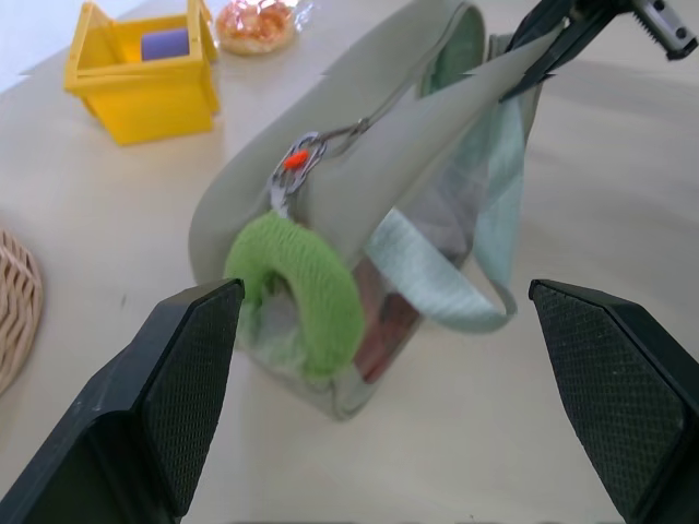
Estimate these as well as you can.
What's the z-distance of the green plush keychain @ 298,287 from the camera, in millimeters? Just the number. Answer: 137
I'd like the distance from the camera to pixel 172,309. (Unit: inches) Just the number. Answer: 3.0
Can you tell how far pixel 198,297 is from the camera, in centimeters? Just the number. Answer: 8.3
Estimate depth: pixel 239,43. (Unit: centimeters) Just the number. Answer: 49.5
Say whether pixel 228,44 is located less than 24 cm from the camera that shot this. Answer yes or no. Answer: No
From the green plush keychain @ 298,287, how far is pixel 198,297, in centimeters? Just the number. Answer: 5.6
